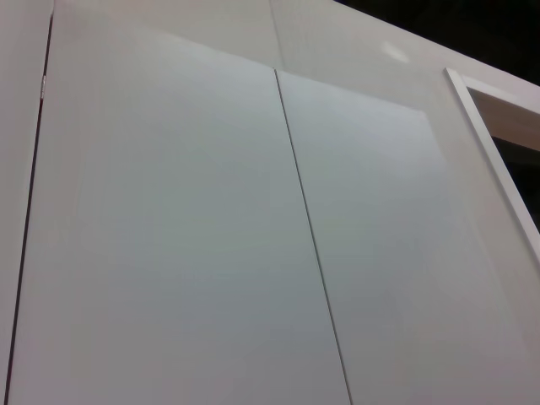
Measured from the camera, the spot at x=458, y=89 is one hundred forty-nine centimetres away.
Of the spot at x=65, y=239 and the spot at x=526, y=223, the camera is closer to the spot at x=65, y=239.
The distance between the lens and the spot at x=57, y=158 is sixty-six centimetres.
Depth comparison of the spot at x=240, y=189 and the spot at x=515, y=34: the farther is the spot at x=515, y=34.
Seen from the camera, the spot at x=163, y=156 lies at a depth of seventy-five centimetres.
